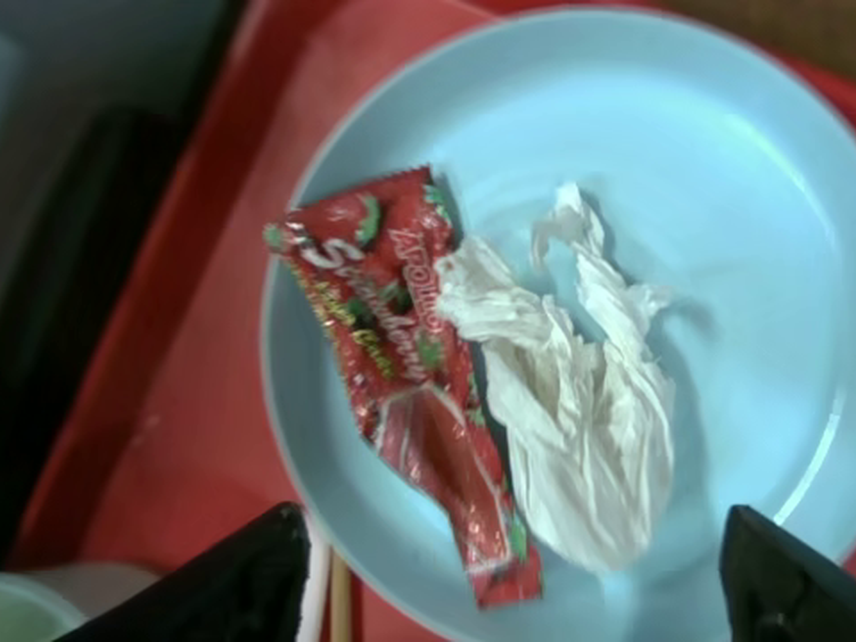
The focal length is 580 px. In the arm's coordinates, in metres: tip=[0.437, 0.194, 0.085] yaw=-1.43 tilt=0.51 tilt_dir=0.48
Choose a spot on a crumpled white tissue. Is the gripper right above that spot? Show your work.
Crumpled white tissue: at (571, 419)
Spot straight below the gripper: (558, 456)
Gap right in the picture ≈ 0.003 m
Gap up in the picture ≈ 0.010 m
Picture right, in the arm's axes = (cos(yaw), sin(yaw)) = (cos(-1.43), sin(-1.43)) = (0.140, -0.990)
Picture up, in the arm's axes = (-sin(yaw), cos(yaw)) = (0.990, 0.140)
Move = gap right · picture right + gap up · picture up = 0.003 · (0.140, -0.990) + 0.010 · (0.990, 0.140) = (0.010, -0.002) m
Goal = tip + move = (0.437, 0.194) + (0.010, -0.002) = (0.447, 0.192) m
Distance to move = √(0.010² + (-0.002)²) = 0.010 m
Lined up (within 0.02 m)? 0.010 < 0.02, so yes
